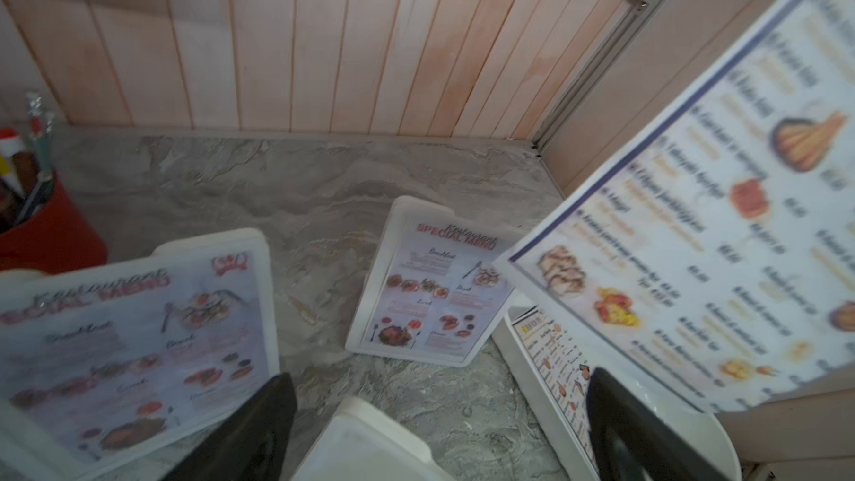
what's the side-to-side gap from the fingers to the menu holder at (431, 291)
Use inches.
Left 0.3 inches.

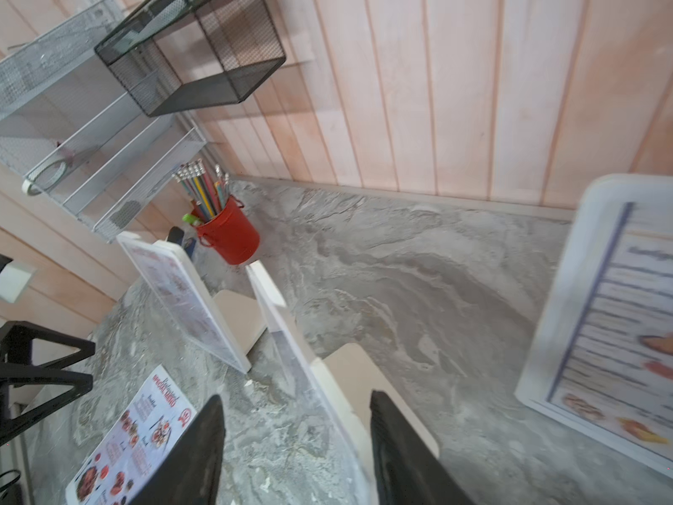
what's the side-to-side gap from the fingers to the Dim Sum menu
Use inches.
Right 8.7 inches.

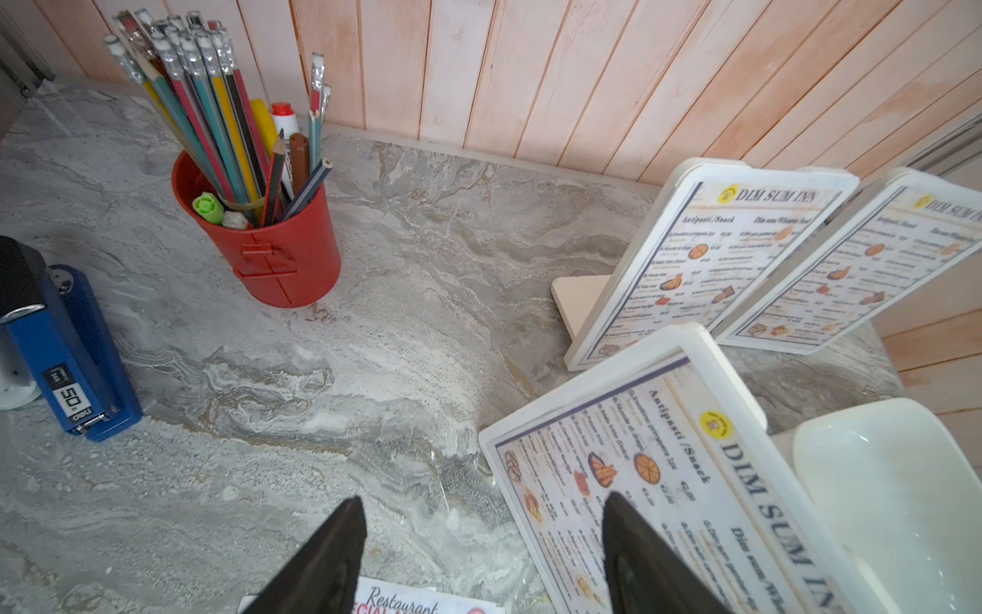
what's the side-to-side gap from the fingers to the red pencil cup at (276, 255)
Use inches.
Left 6.0 inches.

